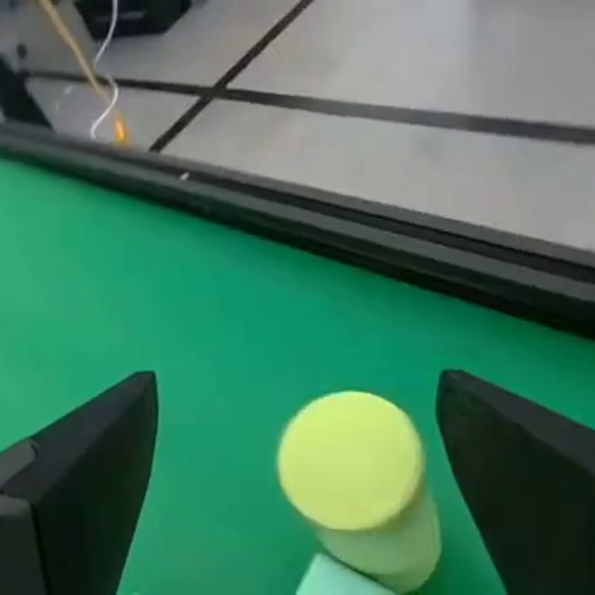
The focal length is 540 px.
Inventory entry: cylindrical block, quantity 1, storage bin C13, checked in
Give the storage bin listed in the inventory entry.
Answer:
The storage bin listed is C13.
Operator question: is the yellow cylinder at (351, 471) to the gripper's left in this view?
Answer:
Nope.
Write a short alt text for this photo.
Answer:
A gripper's two dark jaws reach toward a yellow-green cylinder on a green surface.
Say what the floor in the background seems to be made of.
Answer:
It seems to be made of pale tiles or panels with dark seams between them.
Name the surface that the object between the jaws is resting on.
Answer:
A smooth green tabletop or mat
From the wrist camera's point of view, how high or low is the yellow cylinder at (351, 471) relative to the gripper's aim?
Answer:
Down by 15 mm.
